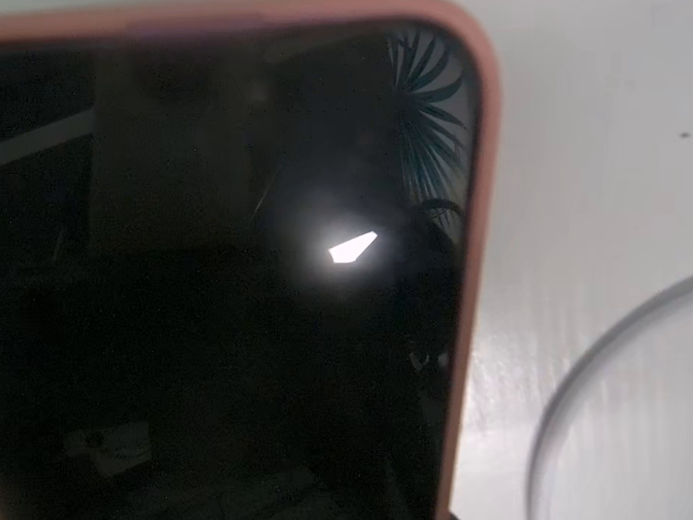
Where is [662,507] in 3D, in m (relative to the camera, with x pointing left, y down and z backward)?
(-0.066, 0.051, -0.128)

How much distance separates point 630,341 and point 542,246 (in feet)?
0.09

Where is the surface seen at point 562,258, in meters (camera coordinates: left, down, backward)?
(-0.040, 0.000, -0.108)

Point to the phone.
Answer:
[188, 272]

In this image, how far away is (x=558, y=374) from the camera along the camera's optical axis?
0.12 meters

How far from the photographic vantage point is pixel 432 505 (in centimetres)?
8.7

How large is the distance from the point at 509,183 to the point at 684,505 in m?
0.08

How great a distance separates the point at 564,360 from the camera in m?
0.12

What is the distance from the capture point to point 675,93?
0.336 ft

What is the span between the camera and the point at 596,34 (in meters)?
0.10

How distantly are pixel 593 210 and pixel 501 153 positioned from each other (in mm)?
21

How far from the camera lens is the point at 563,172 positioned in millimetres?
104

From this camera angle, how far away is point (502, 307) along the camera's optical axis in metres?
0.11

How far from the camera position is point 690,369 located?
0.12 m

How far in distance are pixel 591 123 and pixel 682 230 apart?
1.06 inches
